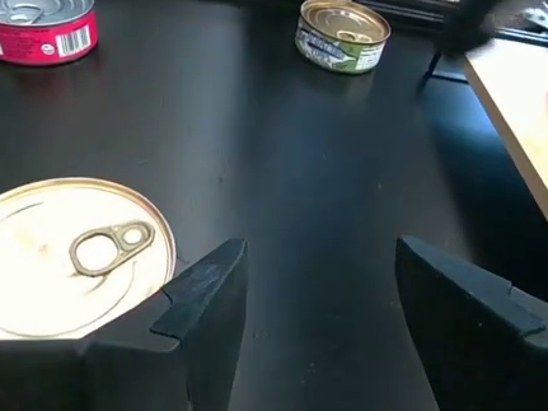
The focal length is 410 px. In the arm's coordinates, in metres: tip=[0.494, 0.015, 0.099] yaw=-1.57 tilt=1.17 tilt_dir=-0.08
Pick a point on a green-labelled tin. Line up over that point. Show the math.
Green-labelled tin: at (341, 34)
Spot straight below the gripper: (268, 392)
Offset right in the picture ≈ 0.050 m
Offset up in the picture ≈ 0.295 m
Picture right, in the arm's axes = (cos(yaw), sin(yaw)) = (cos(-1.57), sin(-1.57)) = (0.001, -1.000)
Picture up, in the arm's axes = (-sin(yaw), cos(yaw)) = (1.000, 0.001)
Move = offset right × picture right + offset up × picture up = 0.050 × (0.001, -1.000) + 0.295 × (1.000, 0.001) = (0.295, -0.050) m
Target = tip + move = (0.494, 0.015) + (0.295, -0.050) = (0.789, -0.035) m
Distance to move = √(0.295² + (-0.050)²) = 0.299 m
Lined up to begin with (within 0.02 m)? 0.299 ≥ 0.02, so no
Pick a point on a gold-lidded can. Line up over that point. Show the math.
Gold-lidded can: at (56, 256)
Spot straight below the gripper: (268, 392)
Offset right in the picture ≈ -0.090 m
Offset up in the picture ≈ 0.027 m
Picture right, in the arm's axes = (cos(yaw), sin(yaw)) = (cos(-1.57), sin(-1.57)) = (0.001, -1.000)
Picture up, in the arm's axes = (-sin(yaw), cos(yaw)) = (1.000, 0.001)
Move = offset right × picture right + offset up × picture up = -0.090 × (0.001, -1.000) + 0.027 × (1.000, 0.001) = (0.027, 0.090) m
Target = tip + move = (0.494, 0.015) + (0.027, 0.090) = (0.521, 0.105) m
Distance to move = √(0.027² + 0.090²) = 0.094 m
Lined up to begin with (within 0.02 m)? 0.094 ≥ 0.02, so no
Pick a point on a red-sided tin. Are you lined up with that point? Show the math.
Red-sided tin: at (31, 9)
Spot straight below the gripper: (268, 392)
Offset right in the picture ≈ -0.188 m
Offset up in the picture ≈ 0.233 m
Picture right, in the arm's axes = (cos(yaw), sin(yaw)) = (cos(-1.57), sin(-1.57)) = (0.001, -1.000)
Picture up, in the arm's axes = (-sin(yaw), cos(yaw)) = (1.000, 0.001)
Move = offset right × picture right + offset up × picture up = -0.188 × (0.001, -1.000) + 0.233 × (1.000, 0.001) = (0.233, 0.188) m
Target = tip + move = (0.494, 0.015) + (0.233, 0.188) = (0.727, 0.203) m
Distance to move = √(0.233² + 0.188²) = 0.299 m
Lined up (within 0.02 m)? 0.299 ≥ 0.02, so no
